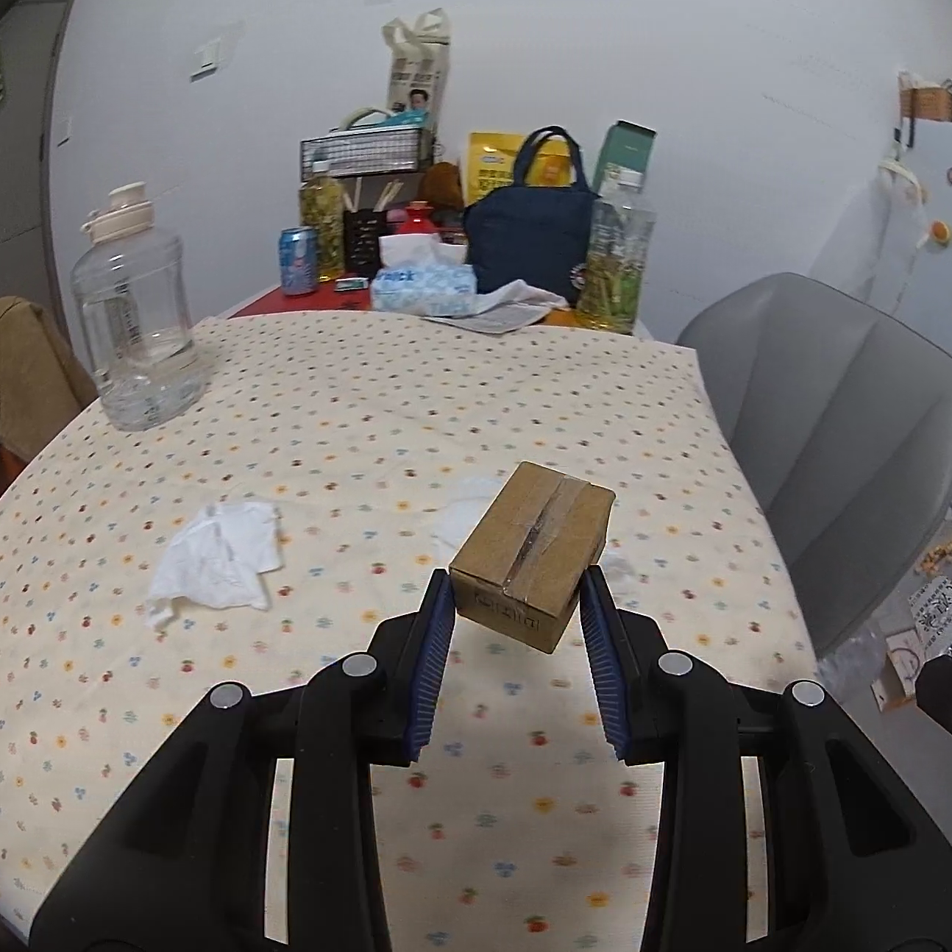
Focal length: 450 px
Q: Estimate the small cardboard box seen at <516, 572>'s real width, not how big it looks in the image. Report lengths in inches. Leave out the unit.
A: 1.2
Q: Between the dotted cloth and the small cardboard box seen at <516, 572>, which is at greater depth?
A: dotted cloth
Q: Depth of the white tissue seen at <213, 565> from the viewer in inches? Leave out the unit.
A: 8.1
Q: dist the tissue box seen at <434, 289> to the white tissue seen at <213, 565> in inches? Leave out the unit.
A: 17.7
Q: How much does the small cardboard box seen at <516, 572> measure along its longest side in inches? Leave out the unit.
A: 1.9
